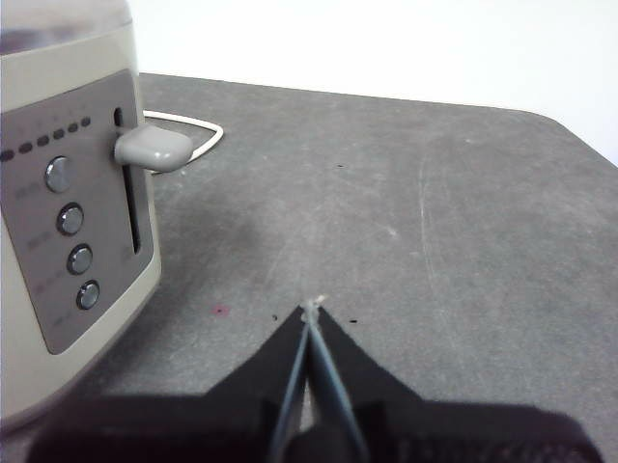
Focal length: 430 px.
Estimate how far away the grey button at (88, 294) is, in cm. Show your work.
Physical size ≈ 1.3 cm
Edge pixels: (88, 282), (88, 309)
Apparent size = 309 − 282 = 27 px
Distance from the camera = focal length × physical size ÷ apparent size = 430 × 1.3 ÷ 27 = 20.7 cm
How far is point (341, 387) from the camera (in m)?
0.084
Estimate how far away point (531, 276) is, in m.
0.353
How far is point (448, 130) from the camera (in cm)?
62.2
